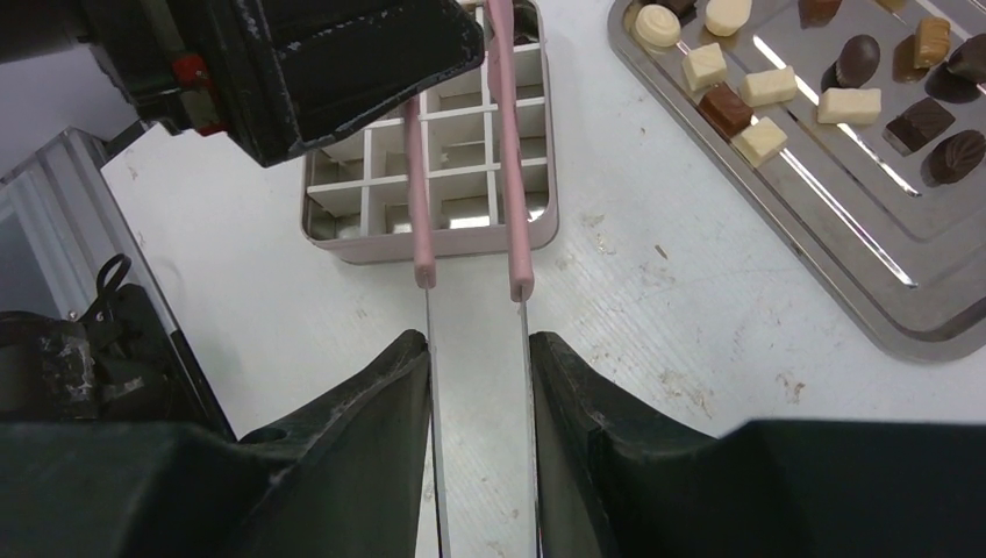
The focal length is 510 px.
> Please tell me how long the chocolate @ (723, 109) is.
about 3.7 cm
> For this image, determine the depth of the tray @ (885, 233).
about 33.9 cm
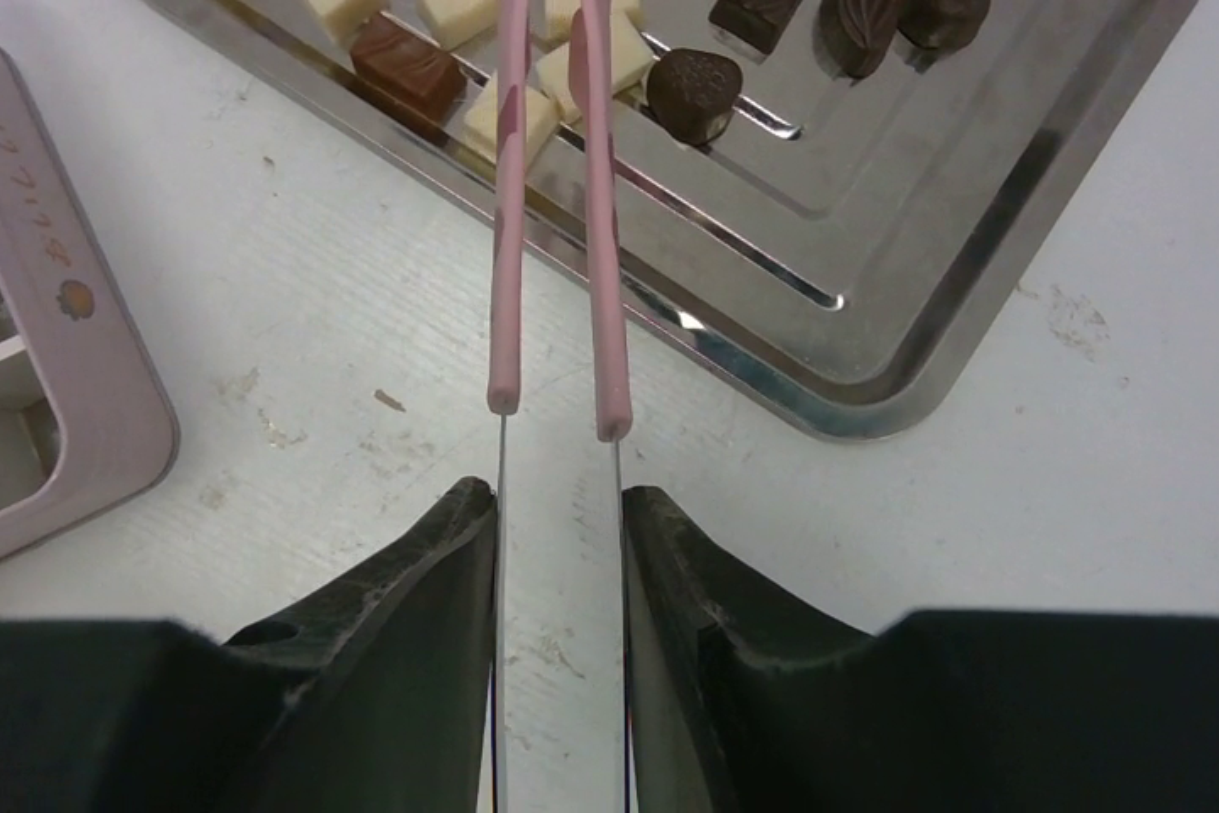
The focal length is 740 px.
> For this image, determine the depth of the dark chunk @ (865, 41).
about 25.6 cm
